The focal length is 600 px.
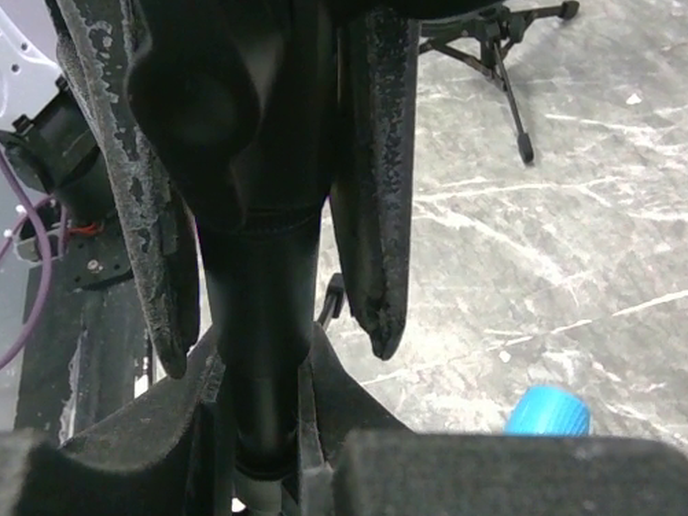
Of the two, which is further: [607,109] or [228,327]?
[607,109]

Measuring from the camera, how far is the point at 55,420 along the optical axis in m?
0.45

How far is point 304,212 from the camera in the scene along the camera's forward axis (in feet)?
0.28

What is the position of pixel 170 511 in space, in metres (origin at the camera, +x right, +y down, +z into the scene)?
(-0.018, 0.026, 0.059)

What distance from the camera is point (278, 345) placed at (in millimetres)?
101

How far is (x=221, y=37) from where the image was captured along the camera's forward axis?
0.06 m

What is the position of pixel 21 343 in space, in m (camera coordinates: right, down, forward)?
(-0.258, 0.069, 0.454)

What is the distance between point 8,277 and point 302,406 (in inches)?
22.45

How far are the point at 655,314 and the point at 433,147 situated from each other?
8.84 inches

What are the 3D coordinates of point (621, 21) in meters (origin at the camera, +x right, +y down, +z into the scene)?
(0.256, -0.220, 0.572)

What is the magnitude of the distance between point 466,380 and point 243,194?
354 mm

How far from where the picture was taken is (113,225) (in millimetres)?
557

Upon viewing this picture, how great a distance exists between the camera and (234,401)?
110 millimetres

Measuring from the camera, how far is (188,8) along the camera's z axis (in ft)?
0.20

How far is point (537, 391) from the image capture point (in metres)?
0.36

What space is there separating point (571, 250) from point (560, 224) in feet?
0.08

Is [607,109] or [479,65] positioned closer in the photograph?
[607,109]

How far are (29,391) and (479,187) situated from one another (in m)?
0.41

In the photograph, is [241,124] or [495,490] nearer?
[495,490]

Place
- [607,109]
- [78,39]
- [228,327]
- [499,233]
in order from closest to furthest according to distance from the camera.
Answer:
[78,39] < [228,327] < [499,233] < [607,109]

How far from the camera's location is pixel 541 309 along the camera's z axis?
16.72 inches

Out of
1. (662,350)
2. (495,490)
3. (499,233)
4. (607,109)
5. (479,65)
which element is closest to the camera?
(495,490)

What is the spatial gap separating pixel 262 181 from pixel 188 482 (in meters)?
0.04
